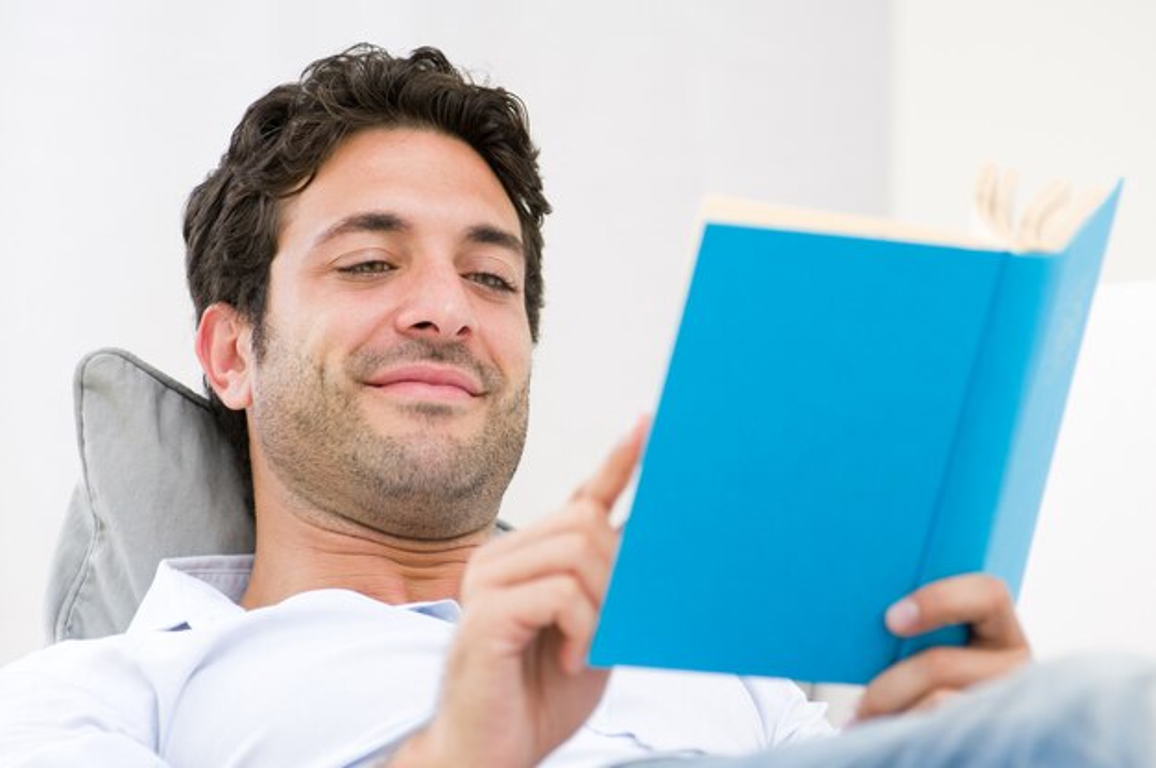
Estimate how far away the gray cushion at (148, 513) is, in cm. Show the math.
Edge pixels: (128, 352), (93, 638)
Real size ≈ 16.6 cm
Size in the image = √((128 - 93)² + (638 - 352)²) = 288 px
Focal length ≈ 4350 px
Distance = focal length · real size / size in the image = 4350 · 16.6 / 288 = 250.7 cm
